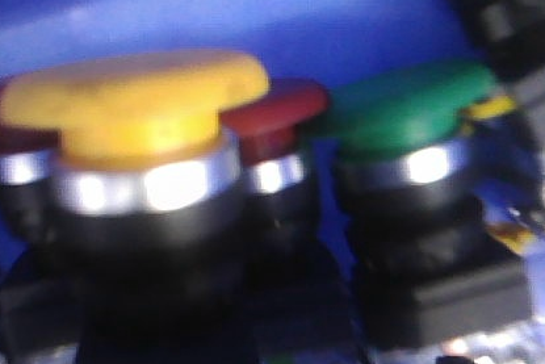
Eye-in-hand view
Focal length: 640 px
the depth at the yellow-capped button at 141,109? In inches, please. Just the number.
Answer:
3.2
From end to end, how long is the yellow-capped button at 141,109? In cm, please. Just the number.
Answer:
3.3
